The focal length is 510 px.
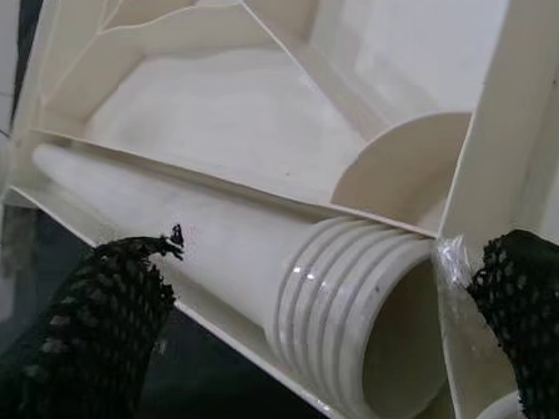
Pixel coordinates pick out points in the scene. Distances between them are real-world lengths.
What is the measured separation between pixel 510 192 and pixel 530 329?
0.179 ft

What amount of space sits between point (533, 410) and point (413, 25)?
12.3 cm

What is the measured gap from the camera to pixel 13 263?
48.4 centimetres

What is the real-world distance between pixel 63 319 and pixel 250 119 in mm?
153

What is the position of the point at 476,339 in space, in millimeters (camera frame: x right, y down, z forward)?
(40, 27, 105)

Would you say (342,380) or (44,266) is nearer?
(342,380)

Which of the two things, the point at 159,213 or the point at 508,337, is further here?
the point at 159,213

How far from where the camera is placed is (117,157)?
0.273m

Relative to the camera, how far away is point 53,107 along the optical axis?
1.176 feet

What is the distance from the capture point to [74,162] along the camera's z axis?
0.300 meters

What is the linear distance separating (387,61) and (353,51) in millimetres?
17

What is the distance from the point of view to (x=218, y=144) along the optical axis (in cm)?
22.2

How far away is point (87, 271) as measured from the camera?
80 millimetres

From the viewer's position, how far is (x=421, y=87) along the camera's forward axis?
0.155 metres

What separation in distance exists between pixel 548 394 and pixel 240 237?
3.96 inches

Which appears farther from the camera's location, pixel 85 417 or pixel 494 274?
pixel 494 274

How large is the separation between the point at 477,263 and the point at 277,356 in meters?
0.054

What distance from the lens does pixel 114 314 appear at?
0.077 metres

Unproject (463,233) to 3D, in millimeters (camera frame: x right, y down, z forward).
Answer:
(41, 5, 114)

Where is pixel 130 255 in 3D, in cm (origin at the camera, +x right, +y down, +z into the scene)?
(-2.6, 0.8, 8.7)

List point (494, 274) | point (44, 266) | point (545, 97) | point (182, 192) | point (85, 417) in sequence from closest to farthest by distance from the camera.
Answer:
point (85, 417)
point (494, 274)
point (545, 97)
point (182, 192)
point (44, 266)

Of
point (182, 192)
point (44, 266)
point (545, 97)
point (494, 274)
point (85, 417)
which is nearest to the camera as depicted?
point (85, 417)

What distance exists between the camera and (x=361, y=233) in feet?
0.388
